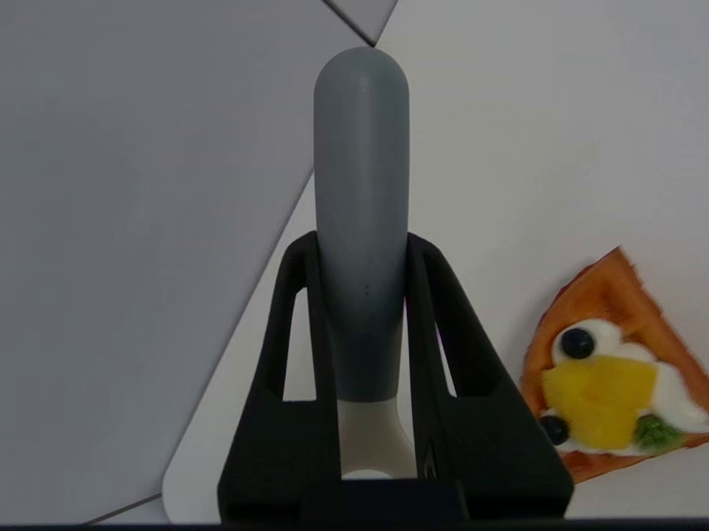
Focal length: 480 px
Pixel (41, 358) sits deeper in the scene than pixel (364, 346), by 14 centimetres.
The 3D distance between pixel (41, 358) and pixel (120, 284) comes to 6 centimetres.
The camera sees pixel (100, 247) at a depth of 25 centimetres.
